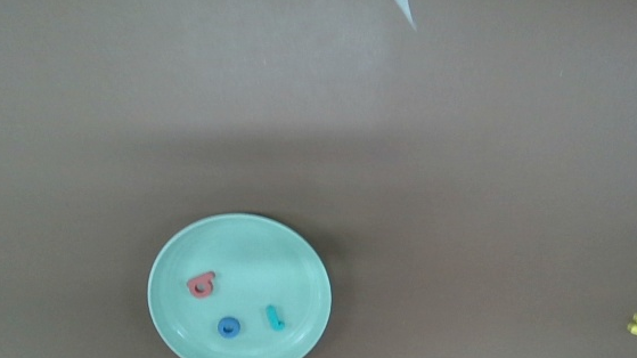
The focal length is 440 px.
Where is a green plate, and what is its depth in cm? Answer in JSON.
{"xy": [244, 320], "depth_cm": 51.4}
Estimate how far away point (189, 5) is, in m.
0.409
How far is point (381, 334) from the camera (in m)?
0.538
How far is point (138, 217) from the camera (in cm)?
47.1
